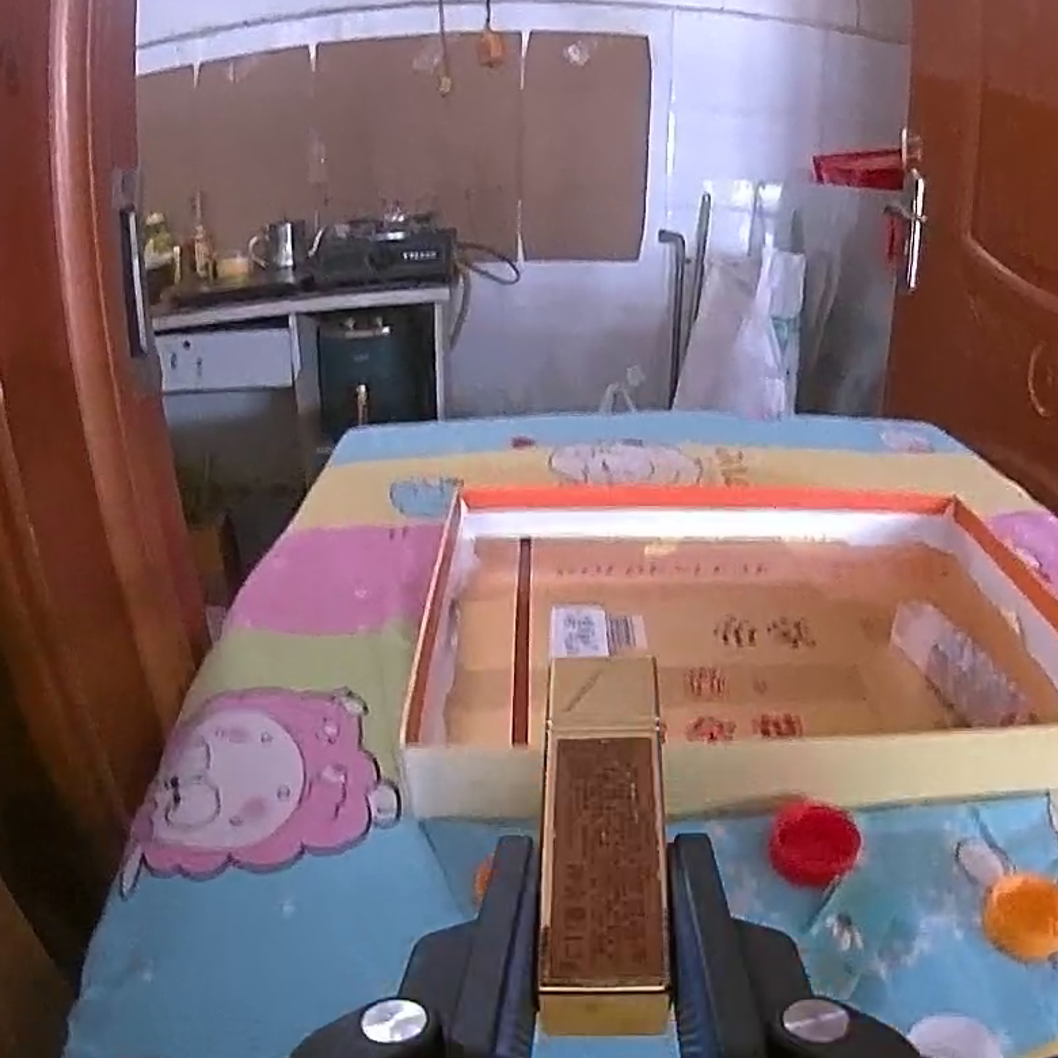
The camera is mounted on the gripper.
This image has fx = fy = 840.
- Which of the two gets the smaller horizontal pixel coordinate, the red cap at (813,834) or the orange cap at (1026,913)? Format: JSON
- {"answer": "the red cap"}
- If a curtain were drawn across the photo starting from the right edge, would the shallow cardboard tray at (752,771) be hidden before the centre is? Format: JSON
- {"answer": "yes"}
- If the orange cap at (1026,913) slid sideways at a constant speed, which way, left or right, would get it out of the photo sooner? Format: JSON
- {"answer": "right"}
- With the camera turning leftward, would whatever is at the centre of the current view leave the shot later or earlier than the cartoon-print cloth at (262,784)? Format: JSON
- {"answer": "earlier"}
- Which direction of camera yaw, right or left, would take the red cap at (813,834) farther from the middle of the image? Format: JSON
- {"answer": "left"}
